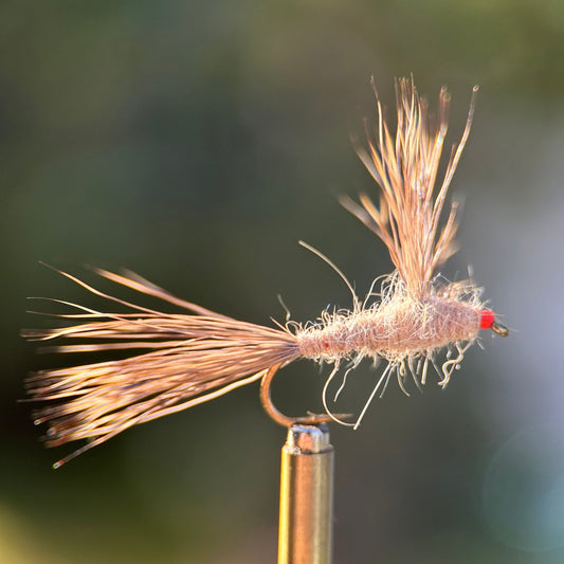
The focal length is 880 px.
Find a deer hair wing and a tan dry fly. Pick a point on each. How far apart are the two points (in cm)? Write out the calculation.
Deer hair wing: pixel (412, 186), depth ≈ 4.5 cm
Tan dry fly: pixel (253, 349), depth ≈ 4.4 cm
Gap in the image plane ≈ 1.2 cm
Depth gap = 4.5 - 4.4 = 0.1 cm
Straight-line distance = sqrt(gap in the image plane^2 + depth gap^2) = sqrt(1.2^2 + 0.1^2) = 1.2 cm
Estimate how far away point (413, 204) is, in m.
0.045
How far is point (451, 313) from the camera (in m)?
0.044
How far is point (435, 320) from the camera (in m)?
0.044
